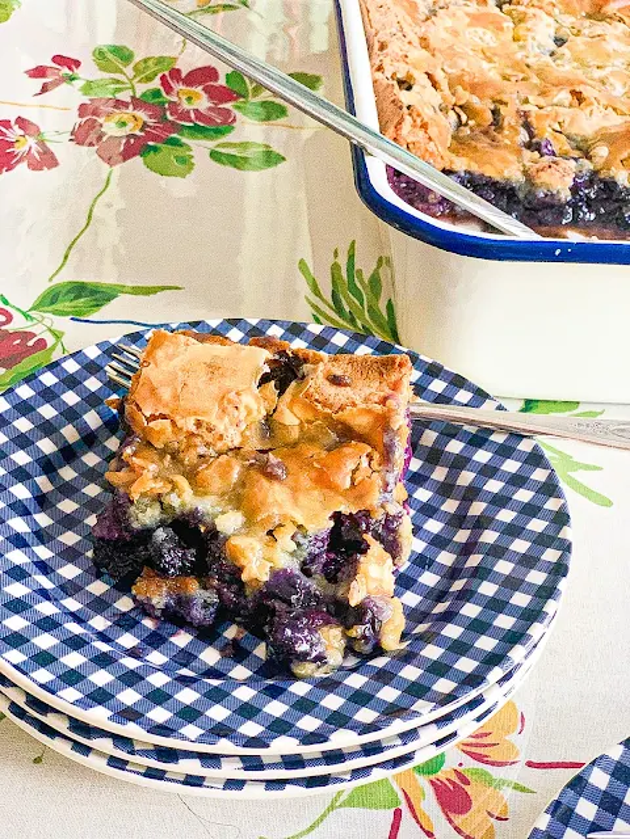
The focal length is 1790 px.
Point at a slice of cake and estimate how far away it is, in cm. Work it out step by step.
Location: (264, 493)
Opposite edges: (154, 333), (369, 650)
Apparent size = √((369 - 154)² + (650 - 333)²) = 383 px
Real size ≈ 11.0 cm
Distance from the camera = focal length × real size / apparent size = 1790 × 11.0 / 383 = 51.4 cm
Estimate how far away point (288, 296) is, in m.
0.658
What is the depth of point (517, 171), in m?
0.652
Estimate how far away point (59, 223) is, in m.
0.688
